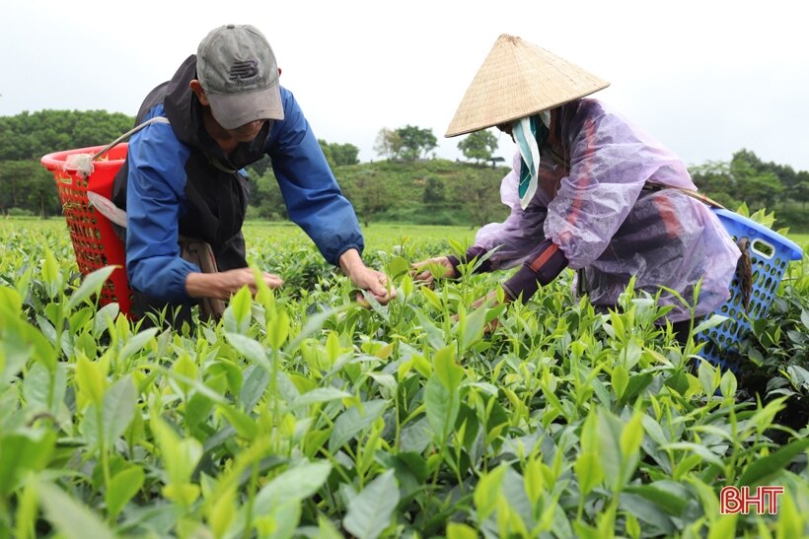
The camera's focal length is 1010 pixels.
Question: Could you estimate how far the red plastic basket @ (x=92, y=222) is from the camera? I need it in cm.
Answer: 265.0 cm

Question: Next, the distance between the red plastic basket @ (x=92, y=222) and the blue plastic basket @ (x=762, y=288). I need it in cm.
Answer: 175.2 cm

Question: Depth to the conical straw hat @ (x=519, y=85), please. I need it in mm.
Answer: 2456 mm

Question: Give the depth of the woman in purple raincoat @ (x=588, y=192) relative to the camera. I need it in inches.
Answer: 93.9 in

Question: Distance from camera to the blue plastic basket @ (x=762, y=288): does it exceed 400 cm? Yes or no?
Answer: No

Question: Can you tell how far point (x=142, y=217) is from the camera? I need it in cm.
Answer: 237.7 cm

